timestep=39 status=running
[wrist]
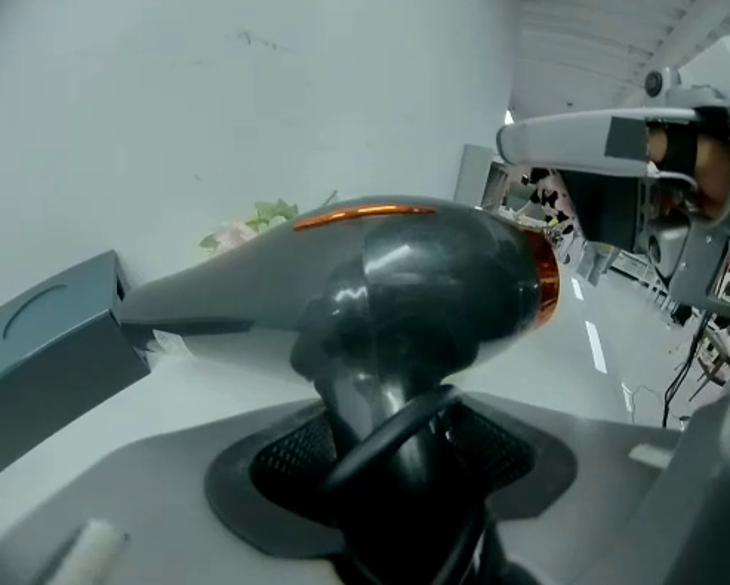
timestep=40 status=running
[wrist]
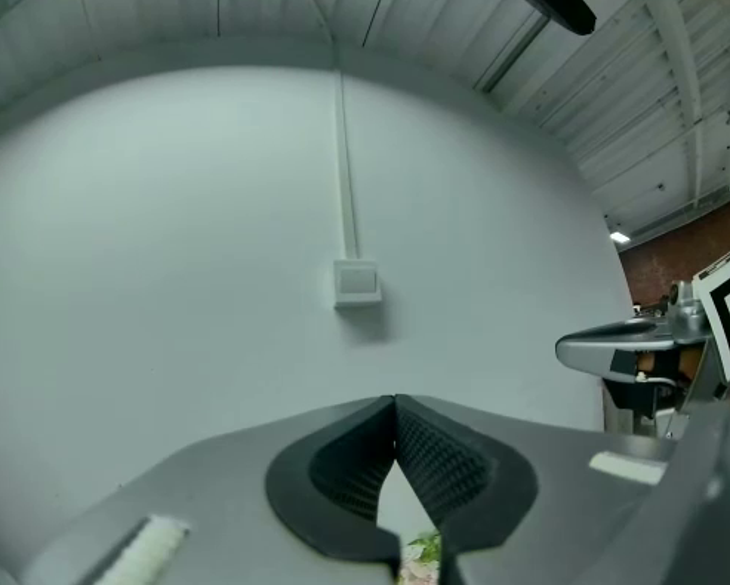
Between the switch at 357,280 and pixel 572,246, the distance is one hundred six centimetres.
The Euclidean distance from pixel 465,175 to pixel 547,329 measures fifty-nine centimetres.
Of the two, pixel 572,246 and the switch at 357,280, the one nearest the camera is the switch at 357,280.
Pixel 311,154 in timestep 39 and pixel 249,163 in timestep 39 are twelve centimetres apart.
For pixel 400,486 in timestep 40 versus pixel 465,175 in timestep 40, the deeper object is pixel 465,175 in timestep 40.
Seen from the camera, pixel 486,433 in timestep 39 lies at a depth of seven centimetres.
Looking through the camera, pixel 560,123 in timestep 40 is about one hundred six centimetres away.
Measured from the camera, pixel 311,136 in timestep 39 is thirty-four centimetres away.
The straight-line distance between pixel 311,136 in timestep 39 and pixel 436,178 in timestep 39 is fifty-four centimetres.
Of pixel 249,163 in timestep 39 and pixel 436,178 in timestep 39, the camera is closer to pixel 249,163 in timestep 39.
